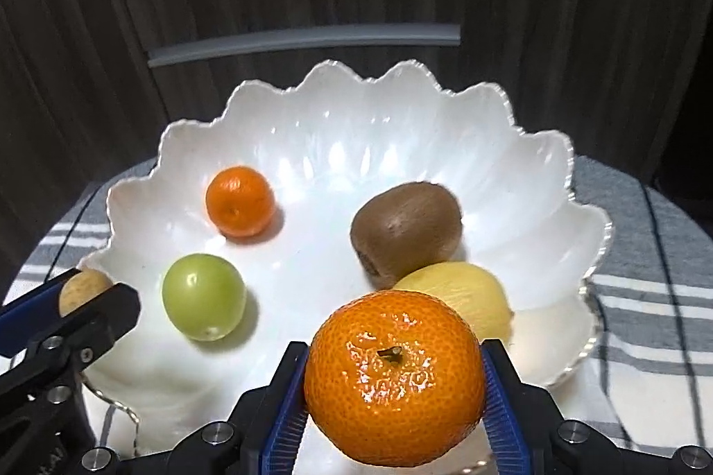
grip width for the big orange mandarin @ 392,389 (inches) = 1.7
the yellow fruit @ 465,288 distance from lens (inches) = 7.1
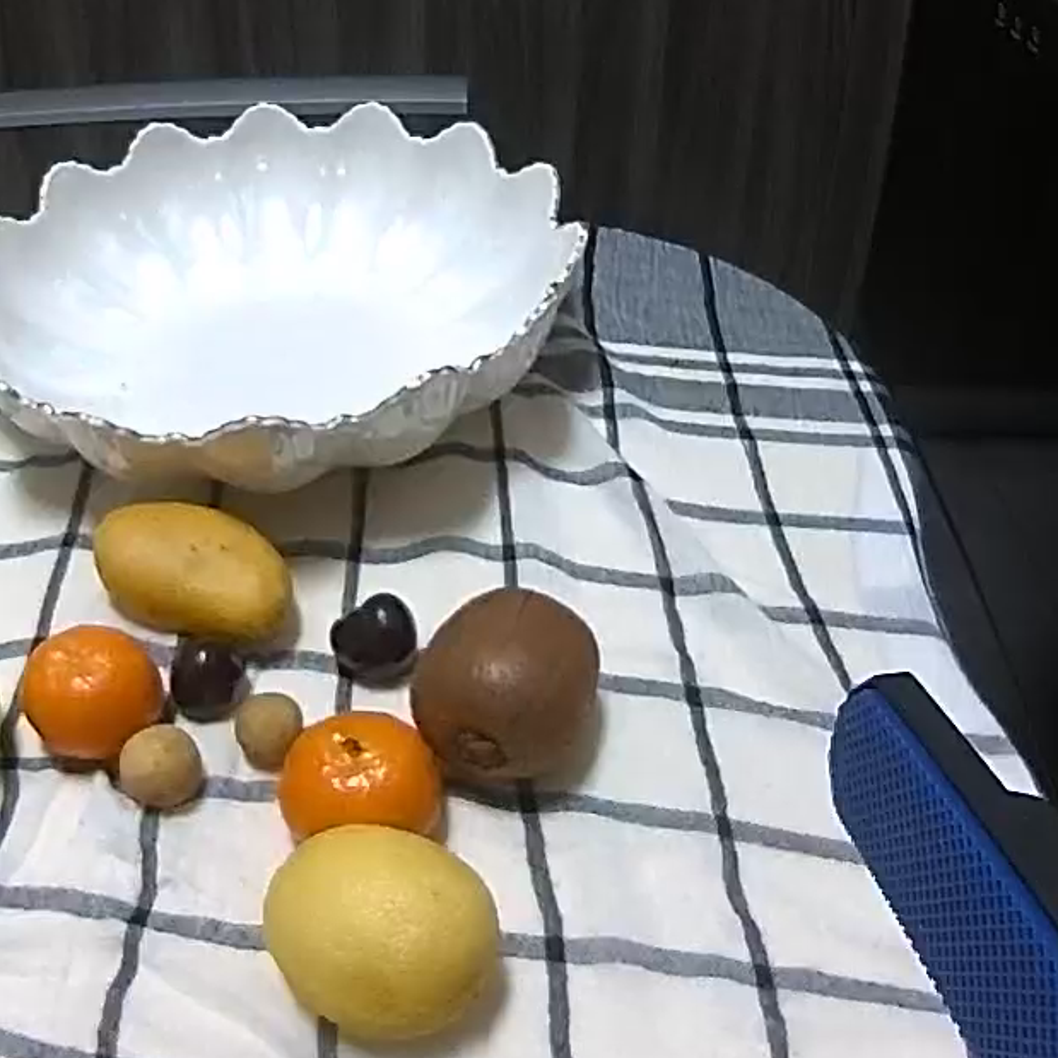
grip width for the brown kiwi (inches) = 2.1
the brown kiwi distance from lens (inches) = 11.5
